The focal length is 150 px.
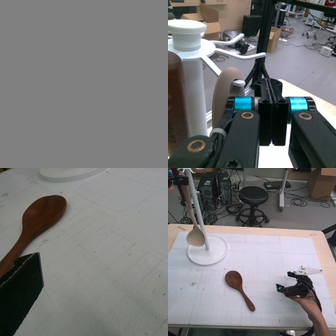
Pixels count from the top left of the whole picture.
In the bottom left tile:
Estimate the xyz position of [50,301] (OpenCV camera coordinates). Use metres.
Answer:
(-0.036, 0.054, 0.167)

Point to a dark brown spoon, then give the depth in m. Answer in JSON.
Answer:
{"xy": [34, 224], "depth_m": 0.251}

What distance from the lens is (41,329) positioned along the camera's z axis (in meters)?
0.15

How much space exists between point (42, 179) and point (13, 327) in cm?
40.8

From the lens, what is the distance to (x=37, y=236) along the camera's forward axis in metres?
0.25

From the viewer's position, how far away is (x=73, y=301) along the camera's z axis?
0.525 ft

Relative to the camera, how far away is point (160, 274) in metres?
0.15

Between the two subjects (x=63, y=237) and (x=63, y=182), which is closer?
(x=63, y=237)

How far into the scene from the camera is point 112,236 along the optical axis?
0.680 ft

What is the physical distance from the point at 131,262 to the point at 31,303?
0.12 meters

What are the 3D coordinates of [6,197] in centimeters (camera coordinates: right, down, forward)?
(-18.6, -13.2, 38.1)

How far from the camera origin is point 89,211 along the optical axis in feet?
0.85

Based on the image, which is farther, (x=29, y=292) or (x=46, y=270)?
(x=46, y=270)

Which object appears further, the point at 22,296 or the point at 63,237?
the point at 63,237

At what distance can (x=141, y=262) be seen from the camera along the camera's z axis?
17.0cm

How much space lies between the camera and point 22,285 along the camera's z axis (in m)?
0.07

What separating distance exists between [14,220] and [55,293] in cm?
19.3

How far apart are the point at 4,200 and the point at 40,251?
0.22 meters
